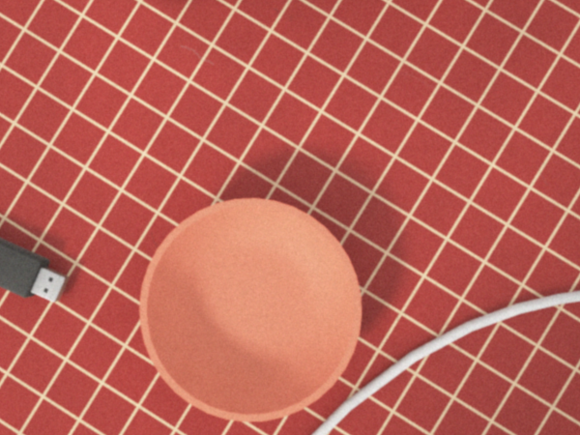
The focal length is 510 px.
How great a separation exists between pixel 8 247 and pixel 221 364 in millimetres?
109

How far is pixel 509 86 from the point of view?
230mm

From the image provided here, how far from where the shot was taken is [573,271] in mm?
227

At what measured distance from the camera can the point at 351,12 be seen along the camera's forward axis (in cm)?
23.3

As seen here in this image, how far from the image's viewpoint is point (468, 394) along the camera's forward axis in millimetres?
227

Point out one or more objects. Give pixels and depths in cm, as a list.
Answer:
- USB stick (20,270): 22.6 cm
- bowl (250,309): 22.7 cm

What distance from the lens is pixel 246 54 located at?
234 millimetres

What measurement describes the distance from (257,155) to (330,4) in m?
0.078

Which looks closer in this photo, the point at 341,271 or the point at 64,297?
the point at 341,271

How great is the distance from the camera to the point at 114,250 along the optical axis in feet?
0.766

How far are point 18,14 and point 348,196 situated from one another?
17.6 centimetres

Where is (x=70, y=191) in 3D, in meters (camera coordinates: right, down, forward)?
(-0.102, -0.012, 0.235)

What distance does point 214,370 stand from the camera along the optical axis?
22.2cm

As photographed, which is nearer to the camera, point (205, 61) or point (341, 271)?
point (341, 271)

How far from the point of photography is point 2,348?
0.234 meters

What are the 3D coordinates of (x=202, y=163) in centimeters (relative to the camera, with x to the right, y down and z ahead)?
(-4.0, -2.5, 23.3)

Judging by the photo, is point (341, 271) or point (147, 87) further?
point (147, 87)

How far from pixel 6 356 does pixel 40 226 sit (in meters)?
0.061
